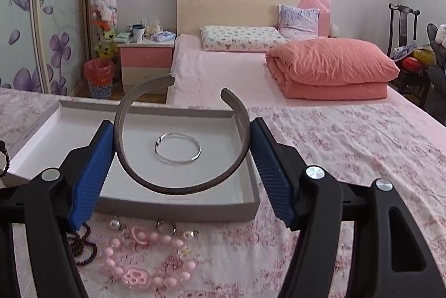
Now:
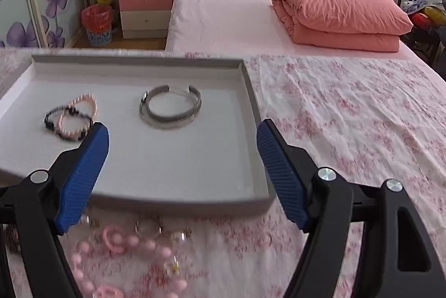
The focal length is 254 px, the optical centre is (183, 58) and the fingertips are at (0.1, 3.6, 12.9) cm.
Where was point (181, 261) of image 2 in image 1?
[190, 251]
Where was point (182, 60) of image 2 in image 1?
[184, 111]
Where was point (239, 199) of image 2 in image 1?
[234, 203]
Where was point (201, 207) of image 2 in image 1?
[204, 209]
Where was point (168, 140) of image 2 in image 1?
[176, 171]
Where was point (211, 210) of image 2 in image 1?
[212, 213]
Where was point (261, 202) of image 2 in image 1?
[251, 204]
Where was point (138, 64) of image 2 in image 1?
[147, 113]
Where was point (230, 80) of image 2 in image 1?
[225, 127]
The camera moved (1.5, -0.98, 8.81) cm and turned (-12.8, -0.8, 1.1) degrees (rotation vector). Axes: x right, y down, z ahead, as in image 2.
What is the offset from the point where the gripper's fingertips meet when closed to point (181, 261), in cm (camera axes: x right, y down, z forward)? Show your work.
Same point in image 1: (190, 251)
Lens distortion: large, but it mostly cancels out here
With the camera's turn undone = (190, 251) rotated by (12.8, 0.8, -1.1) degrees = (195, 173)
Parallax in y = 173 - 261 = -88 px
Pixels from centre = 173 - 58 = 115 px
Depth = (focal length * move down - pixels from centre * move ahead) / parallax = (254 * (-0.98) - 115 * 8.81) / (-88) = (-248.92 - 1013.15) / (-88) = -1262.07 / (-88) = 14.3 cm
Right of the camera ≈ -0.1 cm
Down from the camera ≈ 15.0 cm
Offset = (right, down, depth) - fingertips = (-0.1, 15.0, 14.3) - (0.1, 3.6, 12.9) = (-0.2, 11.4, 1.4) cm
Between the fingers? no
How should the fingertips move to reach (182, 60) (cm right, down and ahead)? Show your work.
Same point in image 1: (184, 111)
Lens distortion: small
With the camera's turn undone = (184, 111) rotated by (12.8, 0.8, -1.1) degrees = (188, 53)
Parallax in y = 53 - 60 = -7 px, too small to triangulate
Estimated depth ≈ 34.2 cm
Right of the camera = (x - centre x) * depth / focal length = (182 - 183) * 34.2 / 254 = -0.1 cm
Down from the camera = (y - centre y) * depth / focal length = (60 - 58) * 34.2 / 254 = 0.3 cm
Offset = (right, down, depth) - fingertips = (-0.1, 0.3, 34.2) - (0.1, 3.6, 12.9) = (-0.2, -3.3, 21.3) cm
Between the fingers? no
